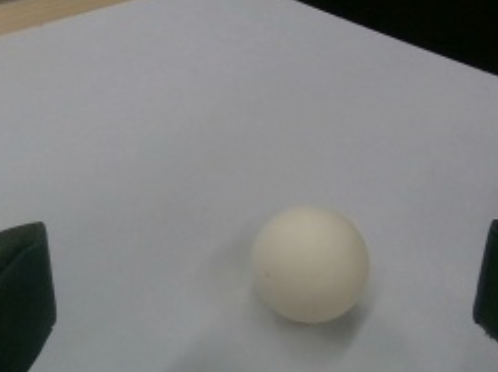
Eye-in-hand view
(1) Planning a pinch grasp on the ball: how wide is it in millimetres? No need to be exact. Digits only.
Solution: 38
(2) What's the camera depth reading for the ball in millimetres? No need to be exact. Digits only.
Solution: 142
